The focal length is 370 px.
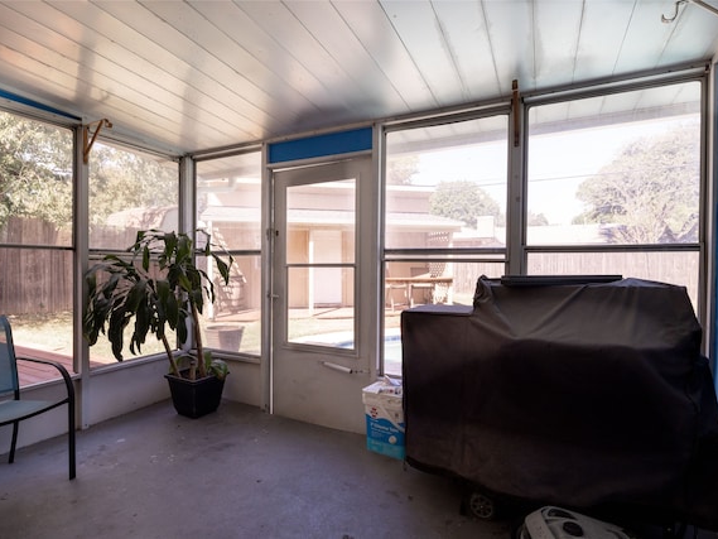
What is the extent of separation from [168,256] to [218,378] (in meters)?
1.15

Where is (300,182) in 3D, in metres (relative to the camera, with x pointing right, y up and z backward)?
(-0.51, 0.76, -3.24)

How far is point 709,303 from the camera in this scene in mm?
2002

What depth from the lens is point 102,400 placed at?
3097 millimetres

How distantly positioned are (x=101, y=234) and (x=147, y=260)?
64 cm

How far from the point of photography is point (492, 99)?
2525 mm

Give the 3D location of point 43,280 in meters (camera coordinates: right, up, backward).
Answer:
(-2.31, -0.08, -2.71)

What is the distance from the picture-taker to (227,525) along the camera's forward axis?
1.88m

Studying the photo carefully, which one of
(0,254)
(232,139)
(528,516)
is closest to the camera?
(528,516)

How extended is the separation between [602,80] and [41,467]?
14.0 feet

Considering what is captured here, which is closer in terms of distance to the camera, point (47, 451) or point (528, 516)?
point (528, 516)

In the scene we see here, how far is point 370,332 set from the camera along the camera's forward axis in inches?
115

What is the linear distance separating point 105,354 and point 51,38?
232cm

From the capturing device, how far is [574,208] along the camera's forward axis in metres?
2.35

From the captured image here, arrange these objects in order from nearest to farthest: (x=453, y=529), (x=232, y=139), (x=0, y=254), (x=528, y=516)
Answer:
(x=528, y=516) → (x=453, y=529) → (x=0, y=254) → (x=232, y=139)

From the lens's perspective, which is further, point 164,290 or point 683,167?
point 164,290

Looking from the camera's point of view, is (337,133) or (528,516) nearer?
(528,516)

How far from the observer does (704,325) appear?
2.07m

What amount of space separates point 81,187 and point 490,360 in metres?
3.21

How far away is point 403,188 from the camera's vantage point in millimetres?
2866

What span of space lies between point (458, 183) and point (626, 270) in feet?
3.88

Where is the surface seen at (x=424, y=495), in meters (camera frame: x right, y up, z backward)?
(0.38, -1.31, -2.15)

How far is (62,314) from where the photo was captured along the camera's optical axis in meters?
2.84
